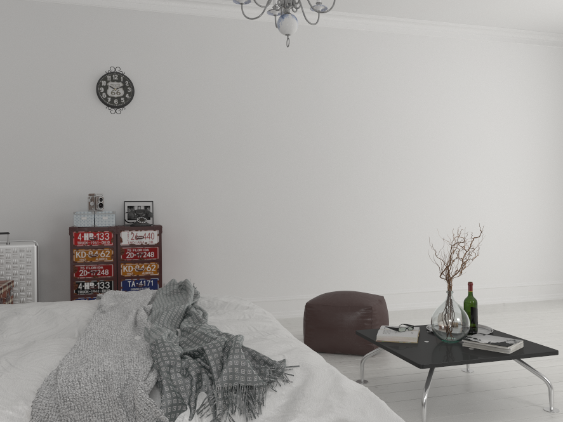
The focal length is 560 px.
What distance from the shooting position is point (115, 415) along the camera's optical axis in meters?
1.66

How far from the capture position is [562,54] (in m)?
6.39

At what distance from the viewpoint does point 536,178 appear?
20.7 ft

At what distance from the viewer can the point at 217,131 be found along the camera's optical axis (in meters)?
5.35

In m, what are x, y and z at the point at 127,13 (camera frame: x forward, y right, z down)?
(5.14, -1.40, -1.79)

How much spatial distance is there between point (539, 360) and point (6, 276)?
411cm

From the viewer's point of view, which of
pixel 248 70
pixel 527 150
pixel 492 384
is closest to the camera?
pixel 492 384

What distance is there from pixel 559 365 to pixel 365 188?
8.53ft

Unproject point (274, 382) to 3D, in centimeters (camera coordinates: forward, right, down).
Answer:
(192, -2, 58)

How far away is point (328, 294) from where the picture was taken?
14.2ft

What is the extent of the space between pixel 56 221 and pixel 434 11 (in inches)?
162

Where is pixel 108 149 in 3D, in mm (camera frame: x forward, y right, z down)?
(5099, -1554, -553)

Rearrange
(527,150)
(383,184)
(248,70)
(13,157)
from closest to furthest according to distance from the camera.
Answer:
(13,157) < (248,70) < (383,184) < (527,150)

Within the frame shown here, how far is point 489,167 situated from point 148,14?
3.86 meters

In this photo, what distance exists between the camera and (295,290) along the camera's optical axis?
18.2 ft

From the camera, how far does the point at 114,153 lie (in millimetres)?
5114

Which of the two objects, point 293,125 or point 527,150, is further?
point 527,150

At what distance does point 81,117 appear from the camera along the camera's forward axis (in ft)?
16.5

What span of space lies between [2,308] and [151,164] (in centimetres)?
246

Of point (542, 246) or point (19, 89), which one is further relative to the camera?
point (542, 246)

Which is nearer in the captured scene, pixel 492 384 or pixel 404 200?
pixel 492 384

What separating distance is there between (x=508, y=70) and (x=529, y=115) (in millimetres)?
567

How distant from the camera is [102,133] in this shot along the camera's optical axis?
16.7 feet
